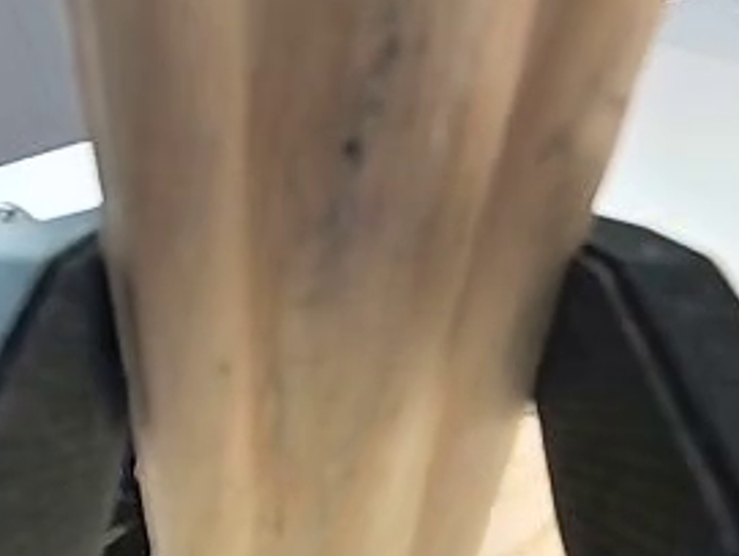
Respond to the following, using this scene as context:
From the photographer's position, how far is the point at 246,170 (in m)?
0.065

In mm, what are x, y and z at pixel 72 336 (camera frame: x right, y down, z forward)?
(-25, 5, 69)

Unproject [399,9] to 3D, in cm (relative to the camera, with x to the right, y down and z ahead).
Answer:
(0.2, -2.0, 6.1)

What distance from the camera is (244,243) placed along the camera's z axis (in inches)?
2.70

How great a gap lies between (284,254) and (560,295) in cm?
2.7

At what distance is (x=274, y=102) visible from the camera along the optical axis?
0.207ft

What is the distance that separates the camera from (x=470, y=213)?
7.2cm

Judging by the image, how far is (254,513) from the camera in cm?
8.7

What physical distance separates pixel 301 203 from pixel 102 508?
0.116ft

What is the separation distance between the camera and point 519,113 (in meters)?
0.068

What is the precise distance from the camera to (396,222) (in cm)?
7.0

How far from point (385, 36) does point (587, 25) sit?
17mm

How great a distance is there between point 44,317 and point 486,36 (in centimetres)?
4.2

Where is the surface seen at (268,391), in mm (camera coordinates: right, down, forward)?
(-10, 10, 78)

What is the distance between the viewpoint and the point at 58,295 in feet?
0.221

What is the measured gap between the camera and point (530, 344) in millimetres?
83
